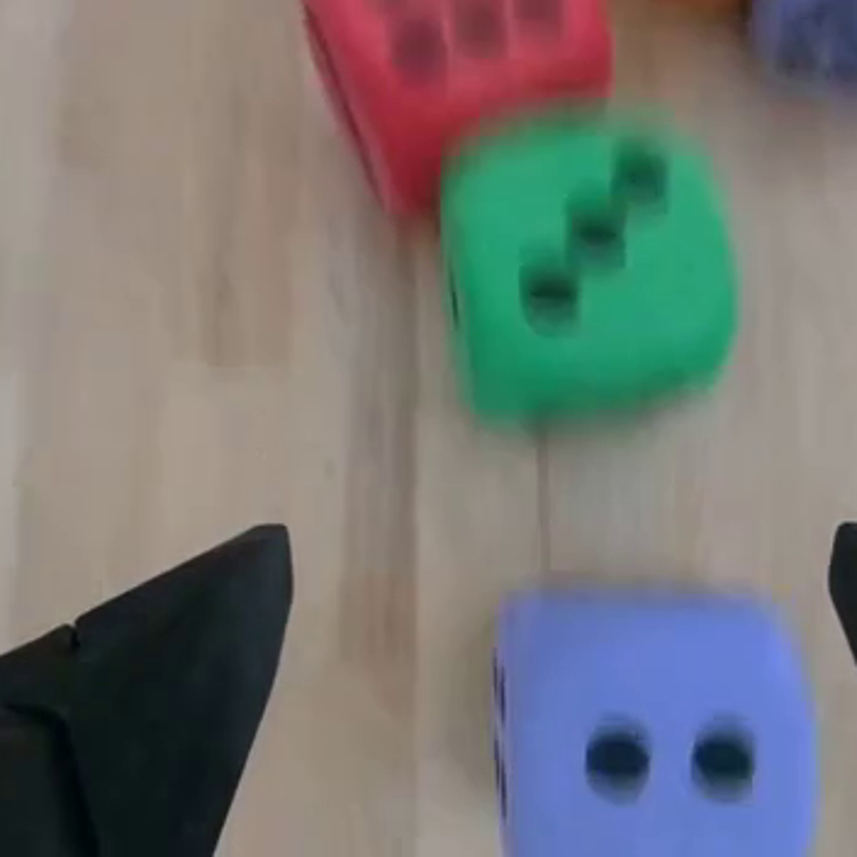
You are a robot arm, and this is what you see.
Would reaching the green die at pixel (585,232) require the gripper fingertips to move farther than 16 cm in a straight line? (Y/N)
N.
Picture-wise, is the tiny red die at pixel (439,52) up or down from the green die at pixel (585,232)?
up
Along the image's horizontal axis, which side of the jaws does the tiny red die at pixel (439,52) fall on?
left
